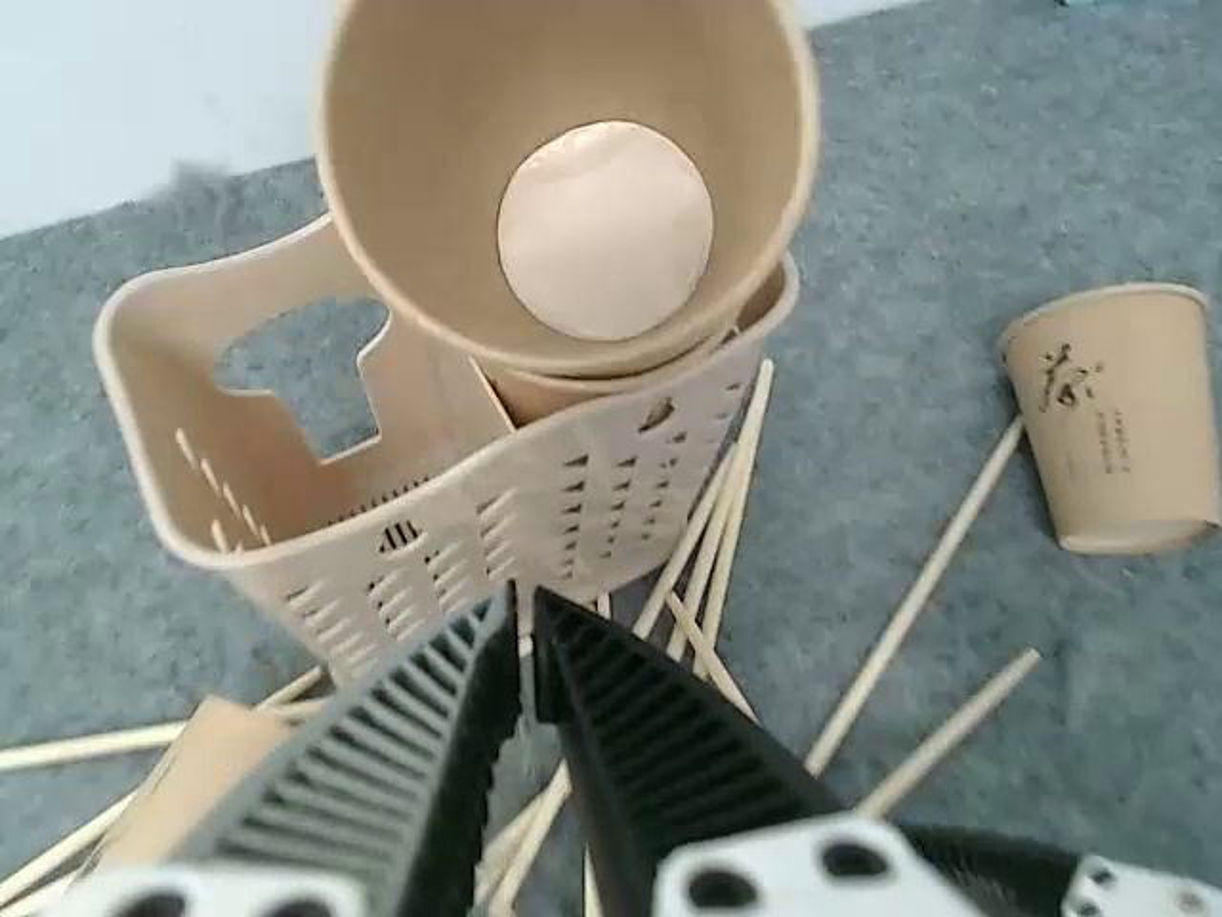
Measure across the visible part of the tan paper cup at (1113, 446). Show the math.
Real size ≈ 10.2 cm
Endpoints: (1099, 291), (1124, 552)
Size in pixels = √((1124 − 1099)² + (552 − 291)²) = 262 px
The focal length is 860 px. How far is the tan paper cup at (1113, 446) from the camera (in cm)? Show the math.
Depth = focal length × real size ÷ size in pixels = 860 × 10.2 ÷ 262 = 33.5 cm
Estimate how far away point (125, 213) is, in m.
0.41
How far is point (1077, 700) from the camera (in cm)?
31.5
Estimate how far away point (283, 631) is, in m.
0.32
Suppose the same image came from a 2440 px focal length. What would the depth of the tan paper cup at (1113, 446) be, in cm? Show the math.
Depth = focal length × real size ÷ size in pixels = 2440 × 10.2 ÷ 262 = 95.0 cm
